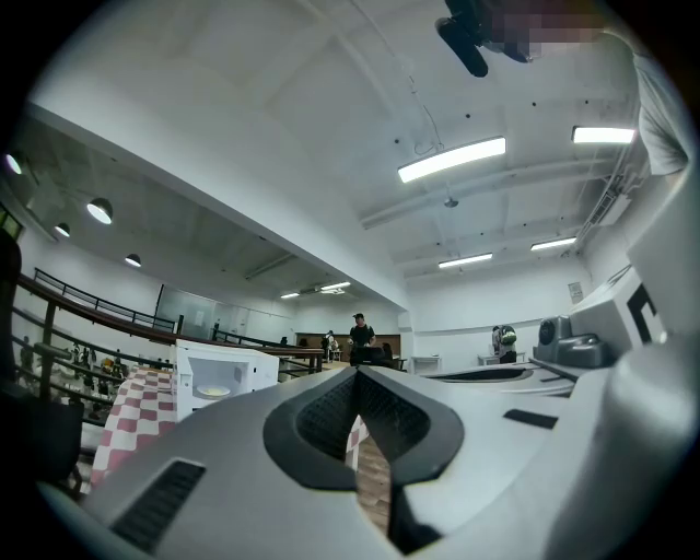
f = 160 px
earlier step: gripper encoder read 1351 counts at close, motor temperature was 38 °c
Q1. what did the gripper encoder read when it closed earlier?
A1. it read 1351 counts at close.

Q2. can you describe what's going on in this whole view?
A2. it's a wide fisheye view of a big white room with bright ceiling lights, seen over a grey and black gripper. on the left there's a red and white checkered tablecloth with a white, open-fronted box-shaped appliance by it, and a dark railing behind. a person in dark clothes and a cap is standing farther back near the middle.

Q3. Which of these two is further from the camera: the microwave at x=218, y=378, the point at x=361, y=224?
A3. I think the point at x=361, y=224.

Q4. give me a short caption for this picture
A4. a fisheye gripper view of a bright white room with a checkered tablecloth and a person in the background.

